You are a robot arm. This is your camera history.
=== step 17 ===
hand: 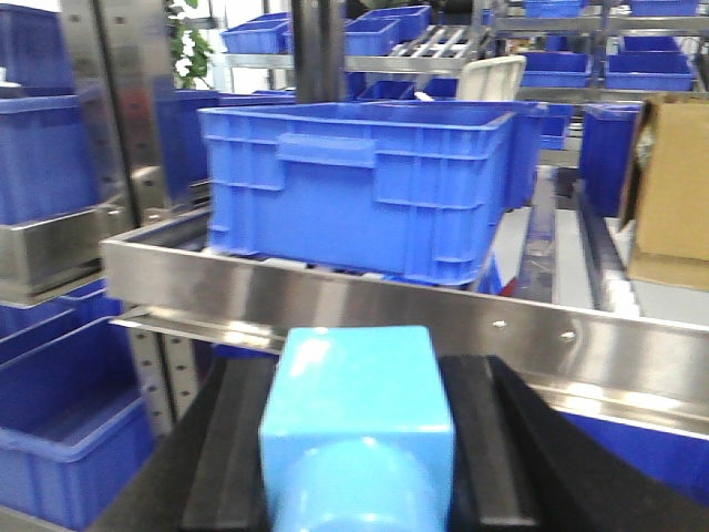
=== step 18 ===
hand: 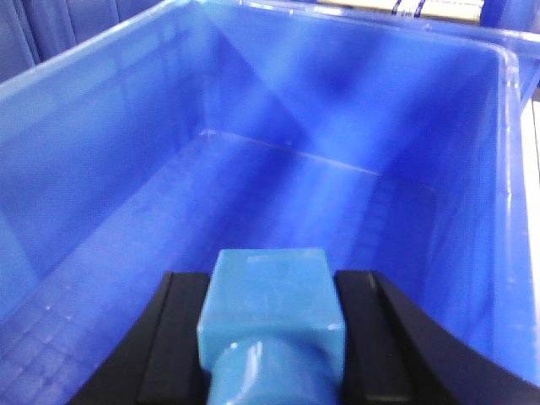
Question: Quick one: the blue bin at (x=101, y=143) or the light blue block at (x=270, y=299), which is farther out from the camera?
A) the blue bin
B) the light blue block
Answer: A) the blue bin

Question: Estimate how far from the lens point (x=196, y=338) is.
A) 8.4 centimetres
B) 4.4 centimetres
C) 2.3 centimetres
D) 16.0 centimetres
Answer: A) 8.4 centimetres

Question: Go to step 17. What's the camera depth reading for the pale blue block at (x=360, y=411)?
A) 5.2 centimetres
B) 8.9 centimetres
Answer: B) 8.9 centimetres

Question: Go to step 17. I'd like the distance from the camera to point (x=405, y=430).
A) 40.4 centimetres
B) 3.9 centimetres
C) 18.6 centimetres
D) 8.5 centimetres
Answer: D) 8.5 centimetres

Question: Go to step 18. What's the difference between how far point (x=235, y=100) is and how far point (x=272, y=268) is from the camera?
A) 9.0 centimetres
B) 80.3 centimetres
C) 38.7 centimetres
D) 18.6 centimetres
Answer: C) 38.7 centimetres

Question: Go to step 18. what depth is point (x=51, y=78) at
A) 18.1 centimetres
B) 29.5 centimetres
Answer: B) 29.5 centimetres

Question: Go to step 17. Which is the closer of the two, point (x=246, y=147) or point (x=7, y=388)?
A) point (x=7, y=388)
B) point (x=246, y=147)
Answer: B) point (x=246, y=147)

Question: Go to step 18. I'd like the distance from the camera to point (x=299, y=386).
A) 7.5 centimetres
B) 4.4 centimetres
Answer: A) 7.5 centimetres

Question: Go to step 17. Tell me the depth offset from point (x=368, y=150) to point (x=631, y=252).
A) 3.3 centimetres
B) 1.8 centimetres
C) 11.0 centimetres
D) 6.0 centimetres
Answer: C) 11.0 centimetres

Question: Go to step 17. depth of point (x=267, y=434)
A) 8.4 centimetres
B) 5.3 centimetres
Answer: A) 8.4 centimetres

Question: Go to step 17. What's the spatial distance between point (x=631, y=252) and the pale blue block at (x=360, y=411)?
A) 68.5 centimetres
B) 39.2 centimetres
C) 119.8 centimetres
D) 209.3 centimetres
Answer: A) 68.5 centimetres

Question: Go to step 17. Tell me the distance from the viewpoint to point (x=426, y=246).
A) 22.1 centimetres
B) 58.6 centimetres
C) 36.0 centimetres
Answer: B) 58.6 centimetres

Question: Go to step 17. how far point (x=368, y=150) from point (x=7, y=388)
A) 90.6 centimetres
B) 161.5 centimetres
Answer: A) 90.6 centimetres

